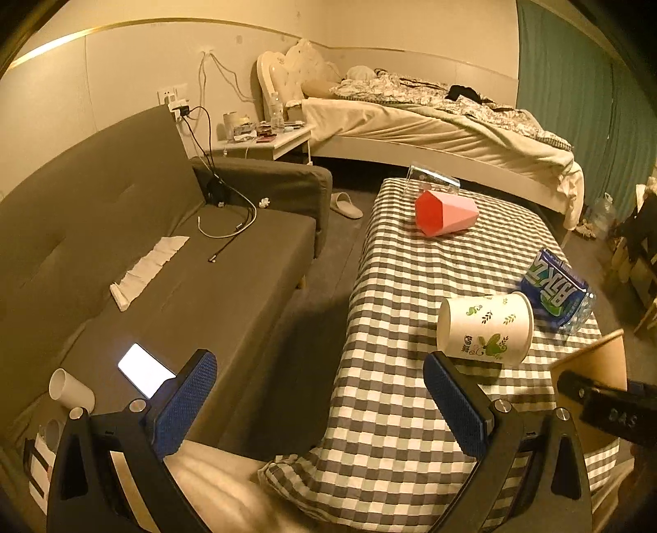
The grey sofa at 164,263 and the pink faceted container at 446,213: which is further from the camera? the grey sofa
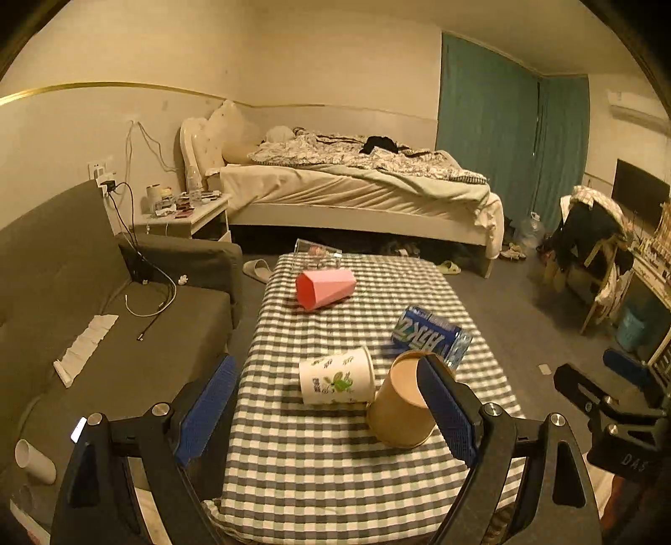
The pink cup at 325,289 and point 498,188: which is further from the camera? point 498,188
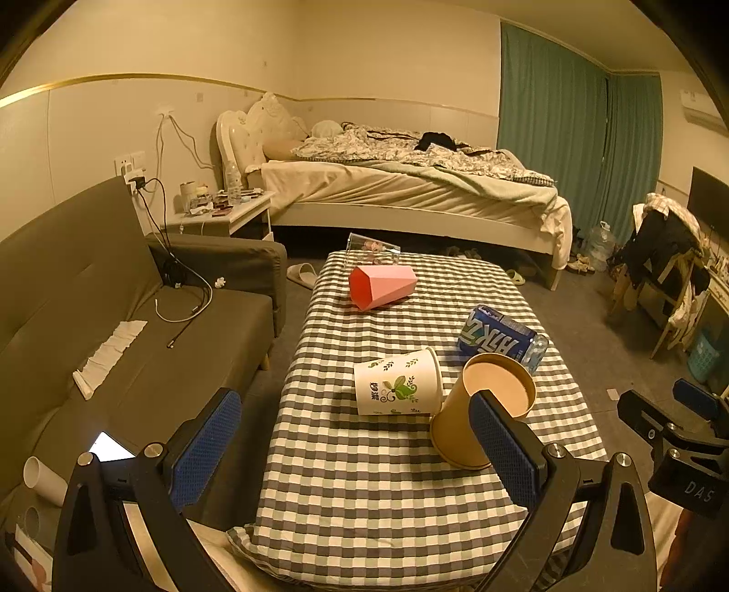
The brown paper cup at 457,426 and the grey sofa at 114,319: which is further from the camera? the grey sofa
